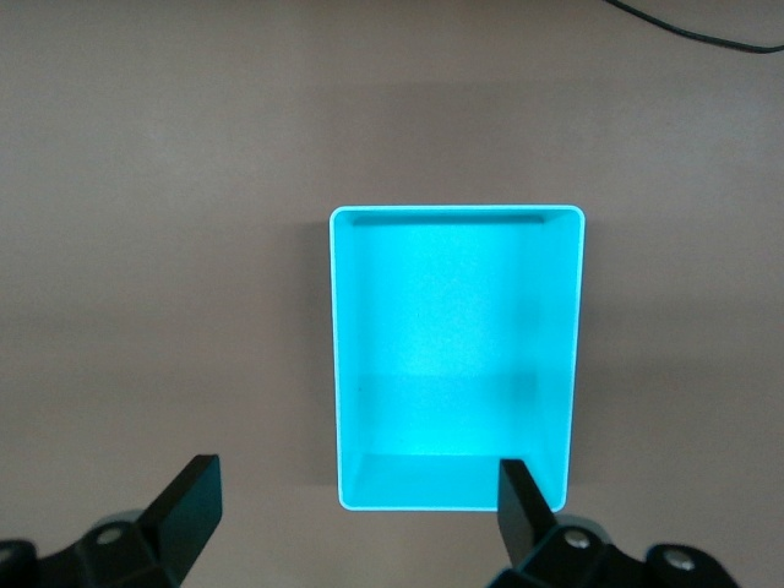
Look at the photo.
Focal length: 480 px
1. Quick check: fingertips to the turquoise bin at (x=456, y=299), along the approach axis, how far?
39.7 cm
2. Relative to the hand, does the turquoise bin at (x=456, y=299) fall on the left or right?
right
